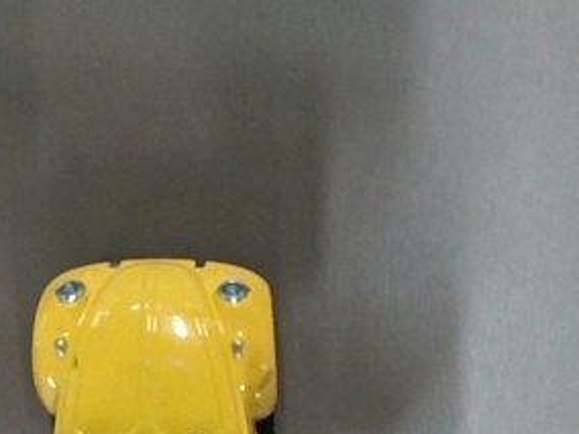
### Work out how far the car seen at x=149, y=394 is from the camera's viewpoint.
approx. 5.2 inches

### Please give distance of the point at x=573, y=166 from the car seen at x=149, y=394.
approx. 3.6 inches

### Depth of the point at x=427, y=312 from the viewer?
approx. 6.3 inches

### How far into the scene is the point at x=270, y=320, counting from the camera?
approx. 5.7 inches

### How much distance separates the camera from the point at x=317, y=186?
approx. 6.2 inches

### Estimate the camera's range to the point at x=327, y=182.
approx. 6.1 inches

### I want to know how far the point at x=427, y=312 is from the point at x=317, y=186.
approx. 1.3 inches

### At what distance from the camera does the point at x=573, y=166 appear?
approx. 6.2 inches

